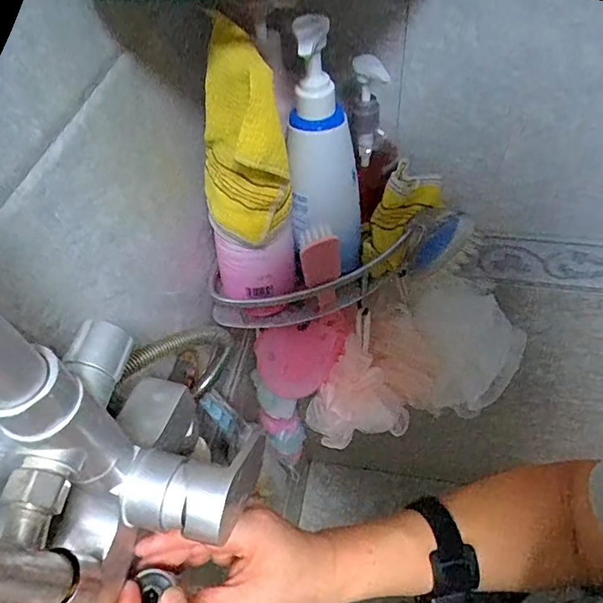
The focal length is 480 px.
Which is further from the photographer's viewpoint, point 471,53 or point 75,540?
point 471,53

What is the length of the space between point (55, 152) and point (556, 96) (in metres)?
0.358

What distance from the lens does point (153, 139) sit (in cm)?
34.4

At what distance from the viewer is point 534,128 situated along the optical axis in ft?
1.373

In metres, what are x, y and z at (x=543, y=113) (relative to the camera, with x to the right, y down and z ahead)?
(0.200, -0.156, 0.398)

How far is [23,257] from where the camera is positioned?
0.771 feet

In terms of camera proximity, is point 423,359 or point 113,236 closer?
point 113,236

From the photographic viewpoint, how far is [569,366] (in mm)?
721

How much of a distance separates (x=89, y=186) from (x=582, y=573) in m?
0.426

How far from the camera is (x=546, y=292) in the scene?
23.44 inches

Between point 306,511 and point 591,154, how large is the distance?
42.01 inches

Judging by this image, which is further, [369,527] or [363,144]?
[363,144]

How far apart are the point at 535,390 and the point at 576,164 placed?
18.56 inches

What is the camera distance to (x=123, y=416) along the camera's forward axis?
11.61 inches

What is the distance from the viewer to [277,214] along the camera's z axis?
37.7cm

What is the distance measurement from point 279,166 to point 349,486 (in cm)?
108.2

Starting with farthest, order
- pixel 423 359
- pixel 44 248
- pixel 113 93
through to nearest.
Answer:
1. pixel 423 359
2. pixel 113 93
3. pixel 44 248

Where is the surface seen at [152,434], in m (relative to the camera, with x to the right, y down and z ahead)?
(-0.089, 0.080, 0.285)

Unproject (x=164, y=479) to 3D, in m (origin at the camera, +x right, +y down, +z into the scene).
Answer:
(-0.076, 0.099, 0.264)

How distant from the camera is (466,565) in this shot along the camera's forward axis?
0.350m

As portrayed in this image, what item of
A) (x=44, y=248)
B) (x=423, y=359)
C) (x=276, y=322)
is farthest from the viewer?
(x=423, y=359)

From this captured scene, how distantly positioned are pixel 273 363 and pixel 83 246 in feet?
0.886

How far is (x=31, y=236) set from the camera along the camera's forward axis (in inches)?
9.36
